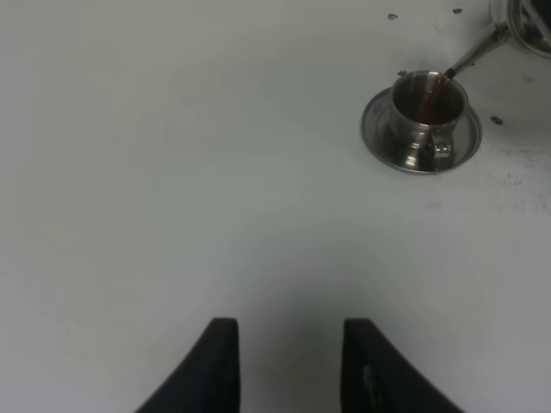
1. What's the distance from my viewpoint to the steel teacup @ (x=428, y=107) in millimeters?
about 431 mm
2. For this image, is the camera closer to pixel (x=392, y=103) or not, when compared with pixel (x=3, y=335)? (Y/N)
N
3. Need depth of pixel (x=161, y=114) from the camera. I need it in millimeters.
about 461 mm
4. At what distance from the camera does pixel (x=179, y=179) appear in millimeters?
about 424 mm
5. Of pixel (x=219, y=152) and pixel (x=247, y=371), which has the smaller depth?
pixel (x=247, y=371)
